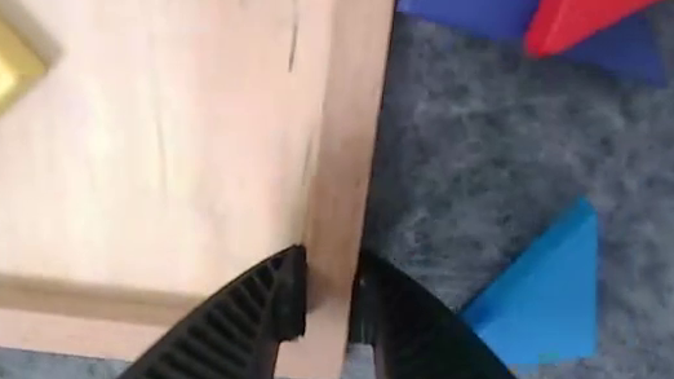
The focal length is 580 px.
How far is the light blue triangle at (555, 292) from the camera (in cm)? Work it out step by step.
True span ~ 2.3 cm
Edges: (519, 254), (596, 335)
Apparent span = sqrt((596 - 519)**2 + (335 - 254)**2) = 112 px
Distance from the camera = focal length * true span / apparent span = 580 * 2.3 / 112 = 11.9 cm
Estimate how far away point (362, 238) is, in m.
0.123
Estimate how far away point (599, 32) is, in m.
0.102
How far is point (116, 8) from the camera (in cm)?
11.8
